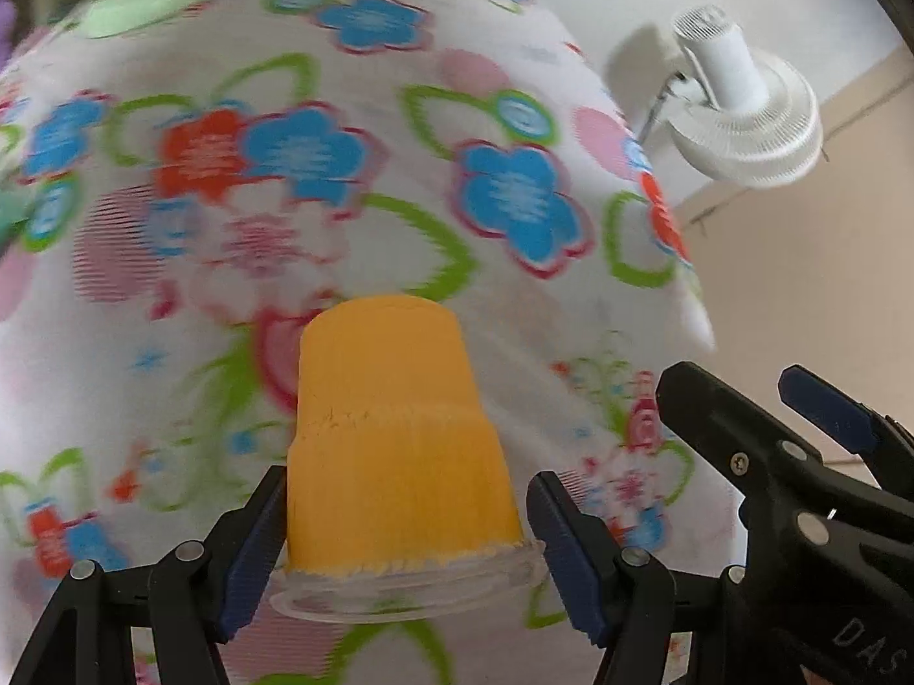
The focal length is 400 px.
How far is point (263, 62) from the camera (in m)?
0.177
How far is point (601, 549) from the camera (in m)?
0.071
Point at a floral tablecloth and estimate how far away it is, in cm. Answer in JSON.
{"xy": [289, 189], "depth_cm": 16.7}
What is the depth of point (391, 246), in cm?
17.1
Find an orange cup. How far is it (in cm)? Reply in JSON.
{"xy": [399, 448], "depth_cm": 9.2}
